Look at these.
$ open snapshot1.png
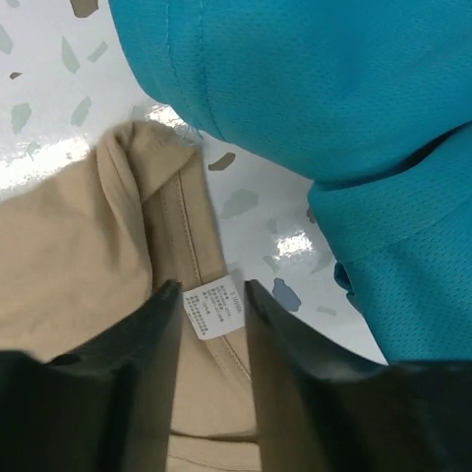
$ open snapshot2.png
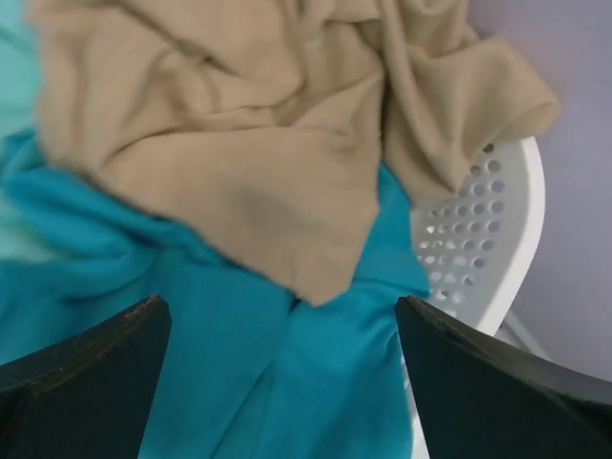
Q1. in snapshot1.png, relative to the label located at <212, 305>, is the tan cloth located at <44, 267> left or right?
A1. left

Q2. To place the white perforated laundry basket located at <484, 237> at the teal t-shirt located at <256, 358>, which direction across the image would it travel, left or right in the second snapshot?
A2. left

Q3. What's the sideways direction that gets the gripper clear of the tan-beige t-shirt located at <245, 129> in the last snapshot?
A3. right

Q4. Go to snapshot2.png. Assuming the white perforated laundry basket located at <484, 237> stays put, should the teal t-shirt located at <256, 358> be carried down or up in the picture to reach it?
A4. up

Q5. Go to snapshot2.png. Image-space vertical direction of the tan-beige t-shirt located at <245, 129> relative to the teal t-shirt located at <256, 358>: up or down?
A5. up

